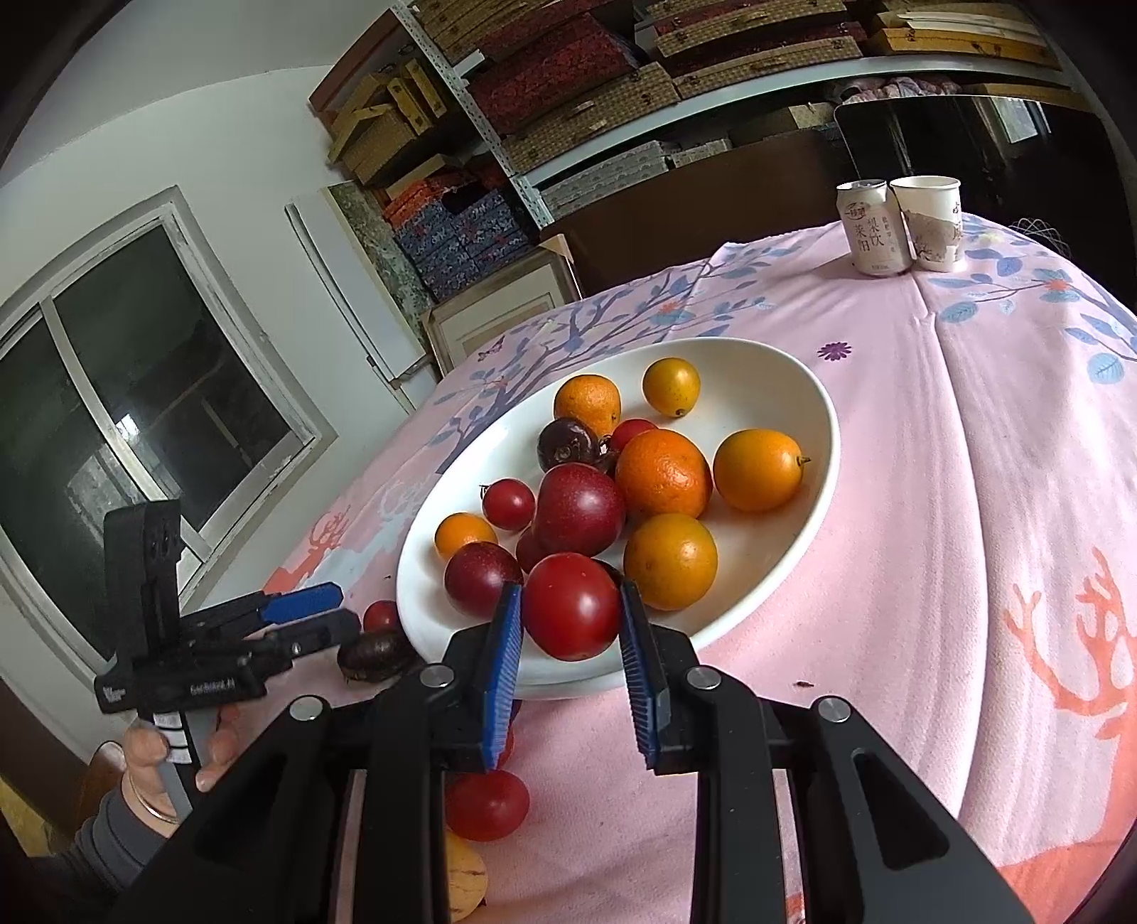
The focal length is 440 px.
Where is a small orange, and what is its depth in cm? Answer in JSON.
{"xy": [669, 556], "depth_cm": 15.3}
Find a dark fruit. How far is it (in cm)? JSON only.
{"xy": [480, 569], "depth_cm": 20.1}
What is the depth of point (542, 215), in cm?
118.0
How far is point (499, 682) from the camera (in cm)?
7.8
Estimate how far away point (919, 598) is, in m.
0.119
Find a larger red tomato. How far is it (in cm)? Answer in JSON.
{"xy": [570, 601], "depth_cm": 11.0}
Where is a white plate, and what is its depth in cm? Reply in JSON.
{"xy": [752, 383], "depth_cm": 23.8}
